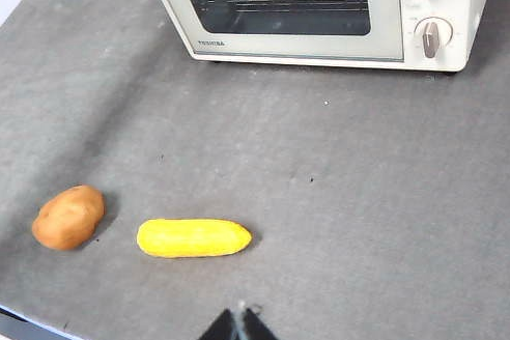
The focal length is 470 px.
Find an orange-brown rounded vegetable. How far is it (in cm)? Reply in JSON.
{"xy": [66, 221], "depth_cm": 56.4}
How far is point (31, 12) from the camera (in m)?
0.951
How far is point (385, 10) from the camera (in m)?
0.481
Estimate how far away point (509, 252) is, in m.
0.429
